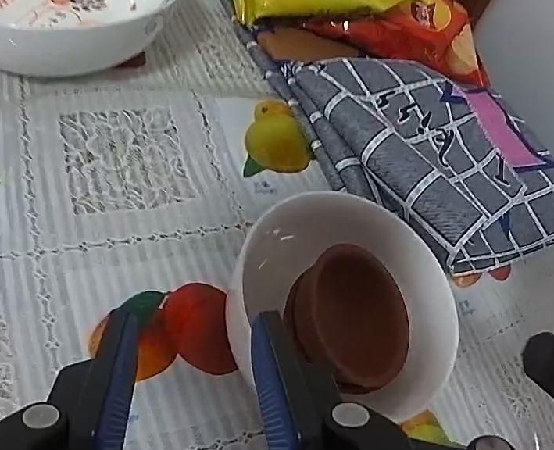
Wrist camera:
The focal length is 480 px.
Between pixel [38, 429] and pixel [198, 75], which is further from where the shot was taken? pixel [198, 75]
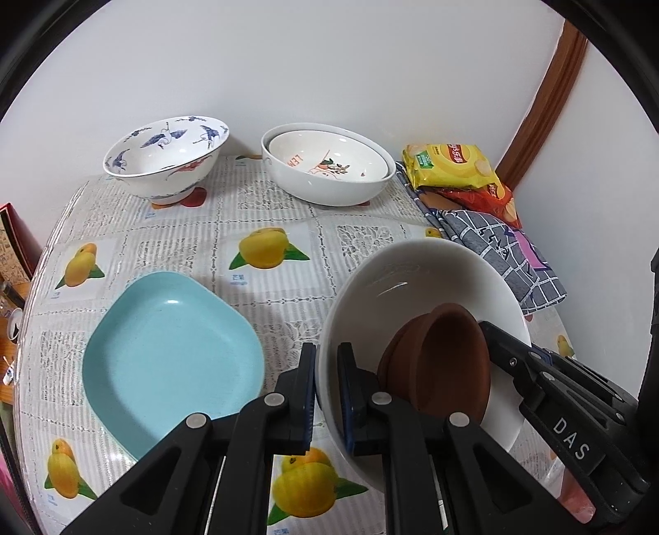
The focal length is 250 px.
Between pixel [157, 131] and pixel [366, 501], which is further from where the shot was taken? pixel [157, 131]
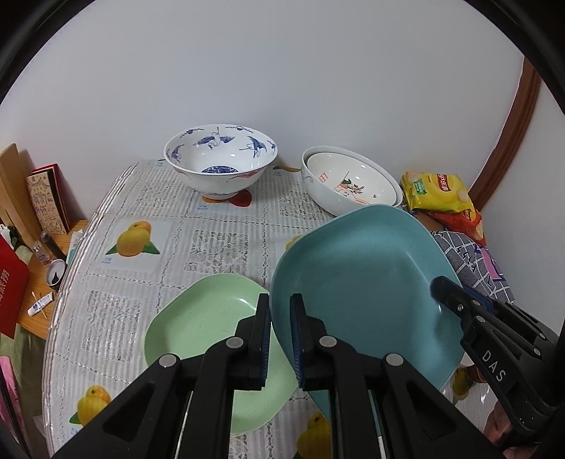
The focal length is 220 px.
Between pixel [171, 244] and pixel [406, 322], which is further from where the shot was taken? pixel [171, 244]
